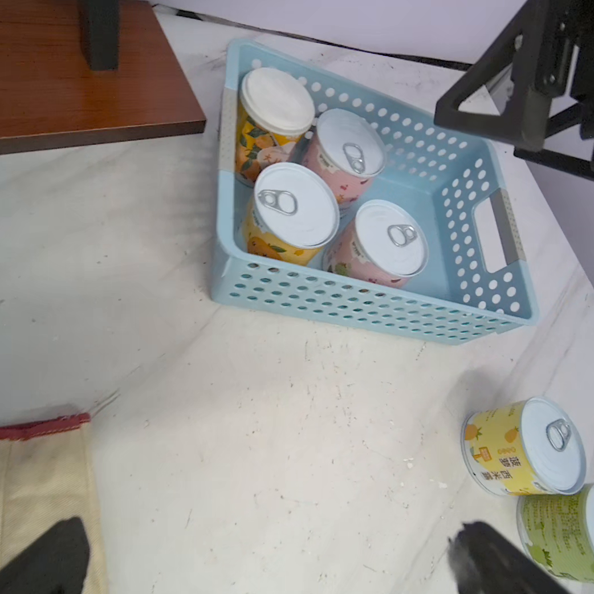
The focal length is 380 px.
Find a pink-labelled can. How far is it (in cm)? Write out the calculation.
Pixel: (378, 253)
Edges: (347, 226), (413, 276)
Size in the image = sqrt((413 - 347)^2 + (276 - 226)^2) = 83 px
Actual size ≈ 7.1 cm
Depth = focal length * actual size / size in the image = 380 * 7.1 / 83 = 32.5 cm
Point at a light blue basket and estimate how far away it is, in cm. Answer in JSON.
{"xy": [419, 310], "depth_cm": 32.4}
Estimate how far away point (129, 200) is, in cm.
32.8
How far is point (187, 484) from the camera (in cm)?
26.6
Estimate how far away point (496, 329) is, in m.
0.361
